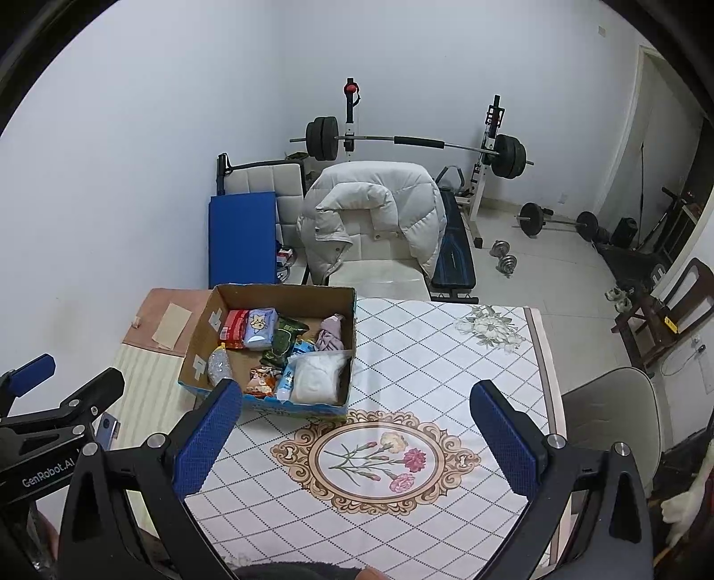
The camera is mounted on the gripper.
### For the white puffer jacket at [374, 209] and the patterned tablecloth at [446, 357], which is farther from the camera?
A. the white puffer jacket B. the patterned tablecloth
A.

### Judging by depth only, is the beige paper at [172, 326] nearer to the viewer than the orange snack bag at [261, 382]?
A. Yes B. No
B.

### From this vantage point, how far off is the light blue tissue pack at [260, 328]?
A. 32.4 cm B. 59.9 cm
B.

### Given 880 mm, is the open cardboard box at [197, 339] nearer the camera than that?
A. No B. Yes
B.

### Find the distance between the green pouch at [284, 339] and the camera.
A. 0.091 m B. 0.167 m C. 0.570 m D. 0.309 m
C.

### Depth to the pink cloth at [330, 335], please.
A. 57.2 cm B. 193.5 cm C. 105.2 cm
A.

